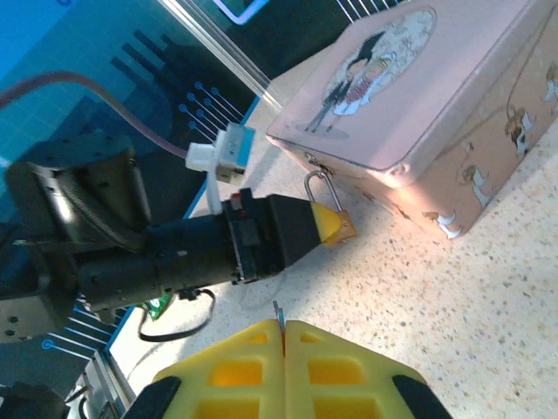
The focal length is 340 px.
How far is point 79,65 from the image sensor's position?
2.209 feet

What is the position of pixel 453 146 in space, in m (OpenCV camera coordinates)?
(0.107, -0.041, 0.210)

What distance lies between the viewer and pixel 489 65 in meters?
0.202

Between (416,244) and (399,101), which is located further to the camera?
(416,244)

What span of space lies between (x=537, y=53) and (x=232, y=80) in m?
0.764

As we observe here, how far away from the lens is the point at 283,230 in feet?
0.871

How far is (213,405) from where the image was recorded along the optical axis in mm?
60

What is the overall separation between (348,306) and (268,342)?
222 millimetres

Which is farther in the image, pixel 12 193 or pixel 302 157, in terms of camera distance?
pixel 302 157

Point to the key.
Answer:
(277, 312)

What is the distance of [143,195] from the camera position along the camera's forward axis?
0.228 metres

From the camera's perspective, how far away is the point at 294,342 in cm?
7.7

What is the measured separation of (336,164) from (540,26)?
152 mm

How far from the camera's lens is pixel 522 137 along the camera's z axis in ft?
0.774

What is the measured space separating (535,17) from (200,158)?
0.808ft

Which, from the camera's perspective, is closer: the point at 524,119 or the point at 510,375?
the point at 510,375

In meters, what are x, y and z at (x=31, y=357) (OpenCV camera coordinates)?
(-0.456, 0.265, 0.620)

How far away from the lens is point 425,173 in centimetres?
21.3
